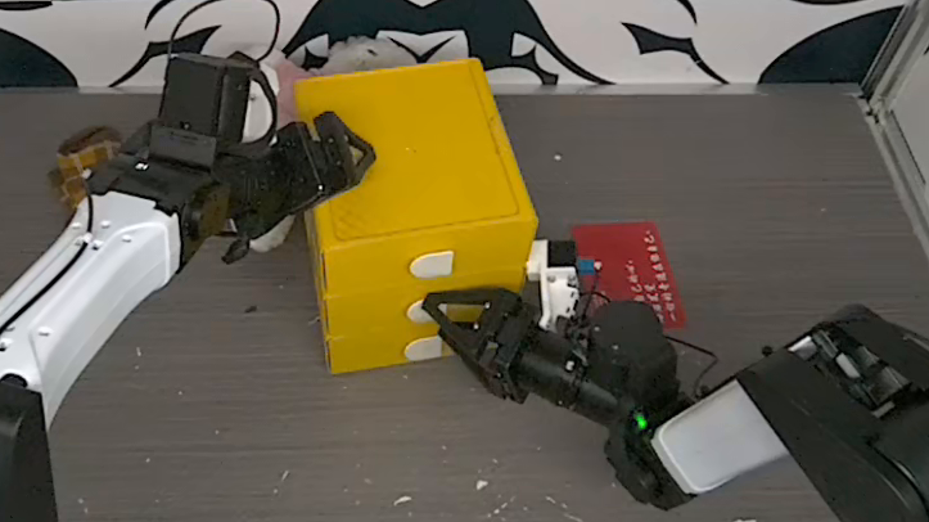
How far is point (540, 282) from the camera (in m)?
0.88
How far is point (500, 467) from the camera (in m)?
0.92
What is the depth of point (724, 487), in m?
0.71
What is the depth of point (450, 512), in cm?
89.7
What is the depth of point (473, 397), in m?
0.97
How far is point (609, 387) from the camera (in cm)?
77.9
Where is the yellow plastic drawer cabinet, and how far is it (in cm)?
(441, 203), 84.2 cm
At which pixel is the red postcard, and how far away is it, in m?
(631, 264), 1.063 m
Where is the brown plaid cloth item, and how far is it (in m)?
(70, 172), 1.126 m
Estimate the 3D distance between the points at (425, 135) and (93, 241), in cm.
37.7
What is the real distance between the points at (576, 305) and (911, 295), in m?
0.44
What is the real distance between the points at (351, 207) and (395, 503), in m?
0.28
